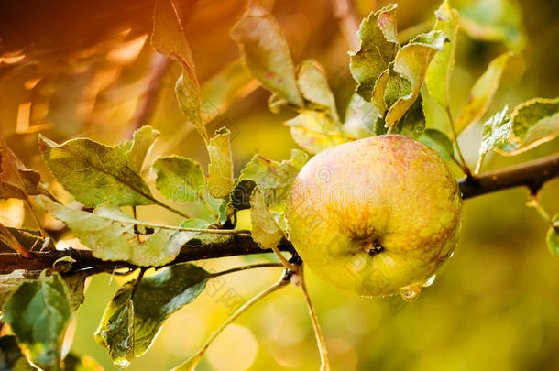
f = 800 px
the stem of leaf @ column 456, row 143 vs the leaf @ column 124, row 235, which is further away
stem of leaf

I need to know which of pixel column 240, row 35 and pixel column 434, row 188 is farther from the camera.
pixel column 240, row 35

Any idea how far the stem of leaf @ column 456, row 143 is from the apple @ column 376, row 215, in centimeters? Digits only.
8.0

